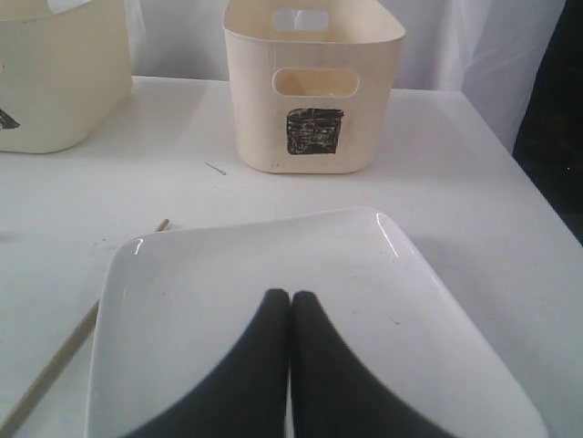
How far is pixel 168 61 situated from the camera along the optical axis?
769 mm

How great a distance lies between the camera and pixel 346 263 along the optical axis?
0.38 metres

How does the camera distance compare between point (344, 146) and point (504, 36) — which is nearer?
point (344, 146)

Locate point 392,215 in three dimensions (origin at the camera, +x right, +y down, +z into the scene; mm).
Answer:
(102, 16, 449)

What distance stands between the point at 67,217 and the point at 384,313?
30.2cm

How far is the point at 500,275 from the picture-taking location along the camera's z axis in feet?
1.26

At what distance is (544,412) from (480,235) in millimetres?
177

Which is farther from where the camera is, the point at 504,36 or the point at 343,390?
the point at 504,36

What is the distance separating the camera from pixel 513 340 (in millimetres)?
329

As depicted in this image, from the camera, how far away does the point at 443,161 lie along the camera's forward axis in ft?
1.79

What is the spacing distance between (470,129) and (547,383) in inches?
15.65

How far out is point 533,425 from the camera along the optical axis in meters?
0.25

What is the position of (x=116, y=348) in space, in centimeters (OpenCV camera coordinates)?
(-11.5, 9.8, 29.9)

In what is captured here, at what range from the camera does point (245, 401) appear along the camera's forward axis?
6.8 centimetres

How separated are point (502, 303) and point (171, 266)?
10.41 inches

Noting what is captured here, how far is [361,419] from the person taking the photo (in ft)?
0.21

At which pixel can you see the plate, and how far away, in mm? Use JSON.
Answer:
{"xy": [182, 274], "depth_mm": 360}

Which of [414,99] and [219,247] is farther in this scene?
[414,99]
